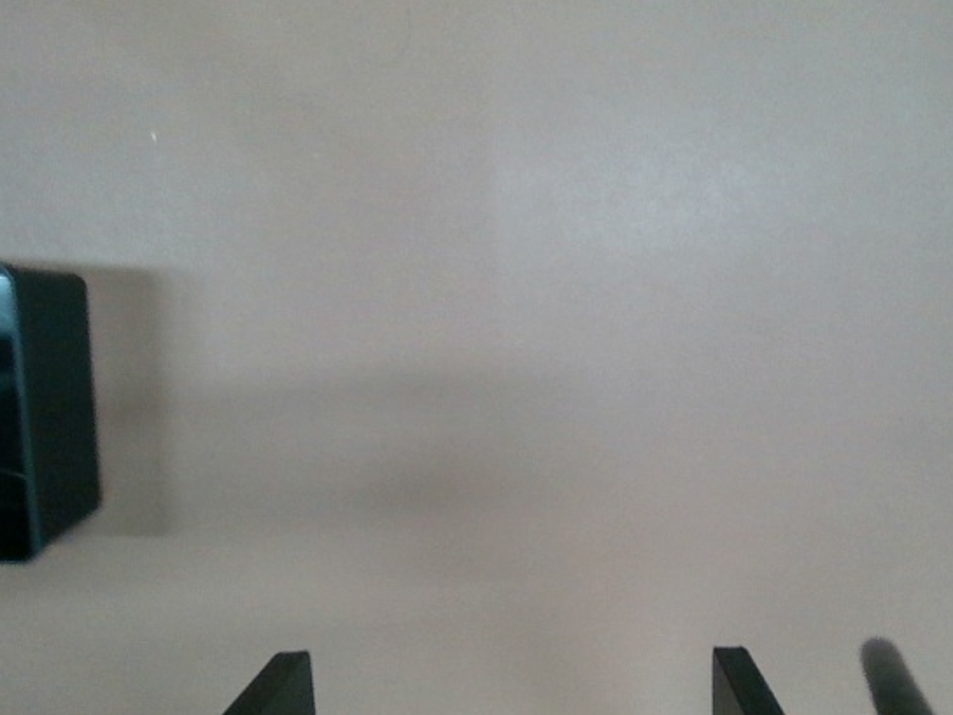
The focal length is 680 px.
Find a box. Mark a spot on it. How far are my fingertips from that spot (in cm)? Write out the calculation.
Where the fingertips would meet: pixel (513, 659), depth: about 16.4 cm
Box: pixel (37, 410), depth: about 52.4 cm
Forward = object depth - fingertip depth = 52.4 - 16.4 = 36.0 cm
Right of the fingertips: about -39.5 cm
Down from the fingertips: about -6.1 cm
Total distance = sqrt(forward^2 + right^2 + down^2) = sqrt(36.0^2 + (-39.5)^2 + (-6.1)^2) = 53.8 cm
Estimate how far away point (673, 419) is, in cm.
64.4
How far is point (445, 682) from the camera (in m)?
0.687
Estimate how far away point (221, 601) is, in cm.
66.0
